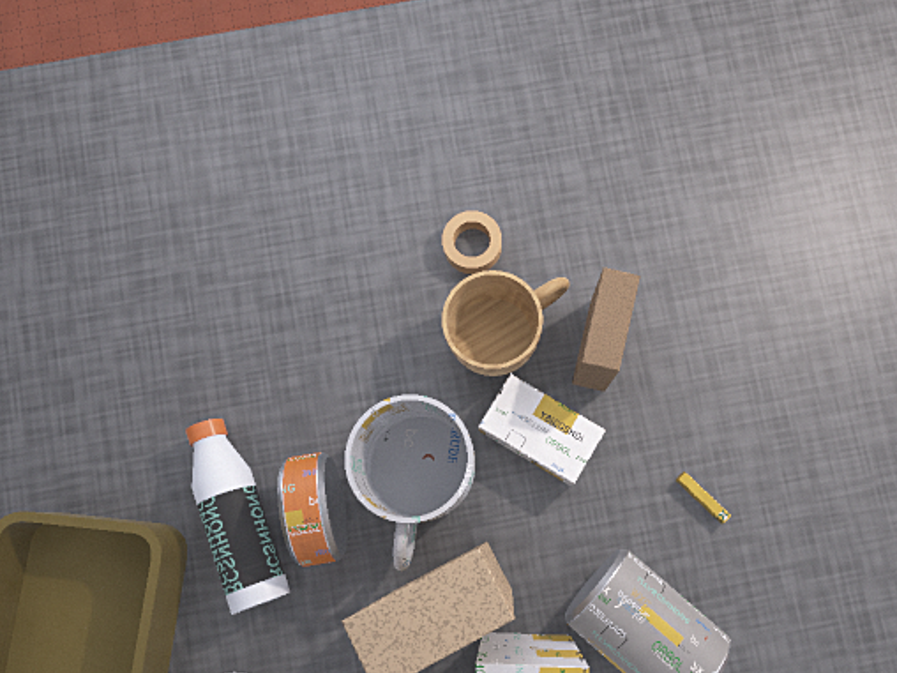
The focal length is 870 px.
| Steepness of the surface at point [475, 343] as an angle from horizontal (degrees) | 0 |
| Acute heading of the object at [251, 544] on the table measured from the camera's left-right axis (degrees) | 70 |
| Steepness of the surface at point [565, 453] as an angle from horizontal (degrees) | 0 |
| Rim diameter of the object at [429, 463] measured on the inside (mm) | 86 |
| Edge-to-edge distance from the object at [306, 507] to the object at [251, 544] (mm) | 19 |
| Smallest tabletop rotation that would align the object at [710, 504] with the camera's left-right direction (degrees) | 45 |
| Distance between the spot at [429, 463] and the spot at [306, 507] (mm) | 120 |
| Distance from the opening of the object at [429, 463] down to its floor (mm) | 88 |
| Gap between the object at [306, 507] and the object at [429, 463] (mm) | 20 |
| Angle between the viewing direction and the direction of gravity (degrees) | 13 |
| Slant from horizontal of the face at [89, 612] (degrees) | 0 |
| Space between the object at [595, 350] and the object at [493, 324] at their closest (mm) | 21 |
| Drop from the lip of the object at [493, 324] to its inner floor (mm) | 59 |
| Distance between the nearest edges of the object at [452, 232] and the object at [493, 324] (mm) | 21 |
